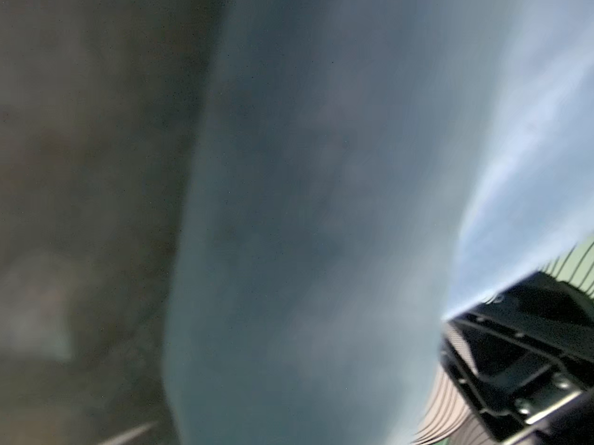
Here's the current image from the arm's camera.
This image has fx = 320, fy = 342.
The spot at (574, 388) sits 15.8 centimeters from the camera.
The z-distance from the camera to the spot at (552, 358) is 15.9 centimeters.
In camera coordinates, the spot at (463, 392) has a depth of 18.1 centimeters.
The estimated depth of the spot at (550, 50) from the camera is 5.6 centimeters.
